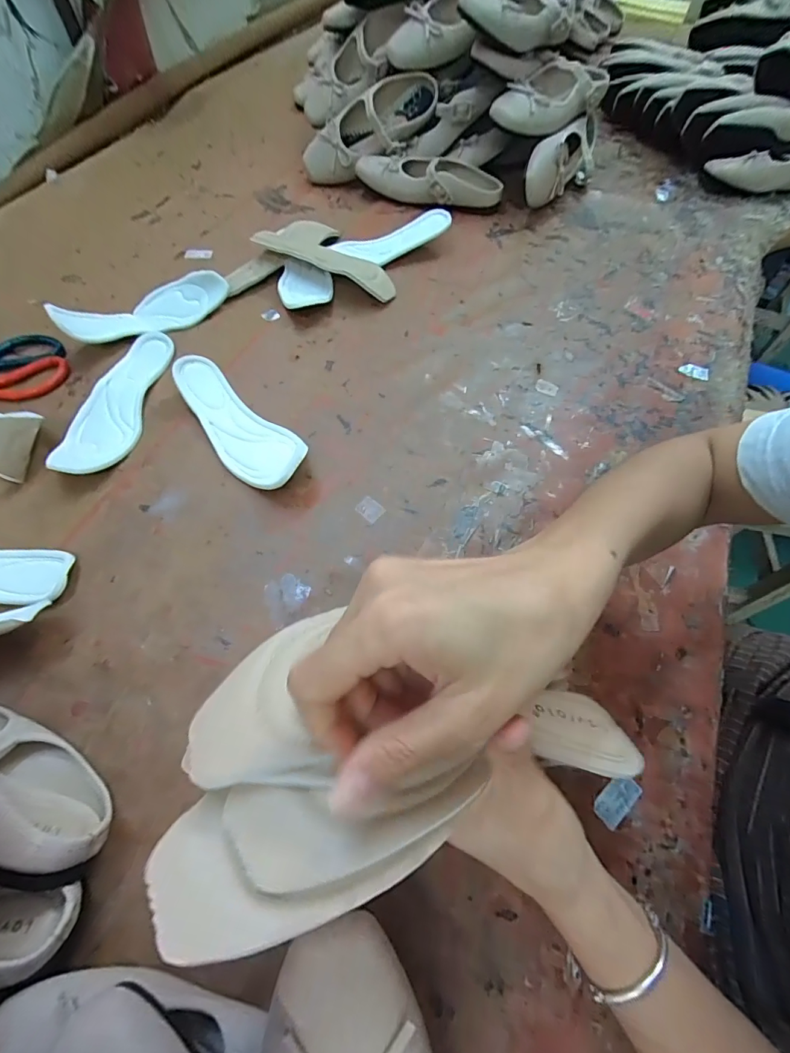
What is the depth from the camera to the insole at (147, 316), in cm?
55.9
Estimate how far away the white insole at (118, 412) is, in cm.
49.3
